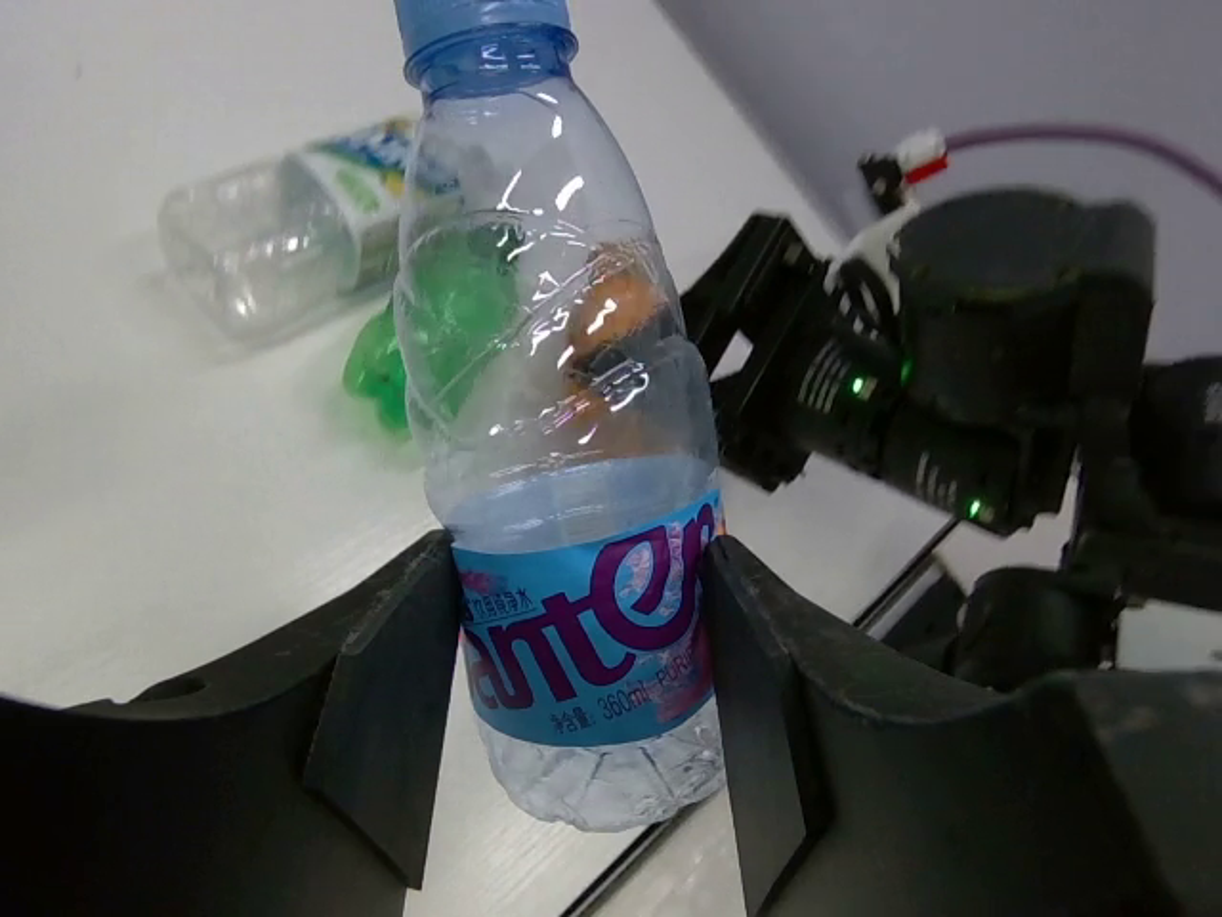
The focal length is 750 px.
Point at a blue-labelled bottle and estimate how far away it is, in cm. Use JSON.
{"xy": [562, 405], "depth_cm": 12.8}
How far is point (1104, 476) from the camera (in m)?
0.238
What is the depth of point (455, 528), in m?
0.136
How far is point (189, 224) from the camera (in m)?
0.334
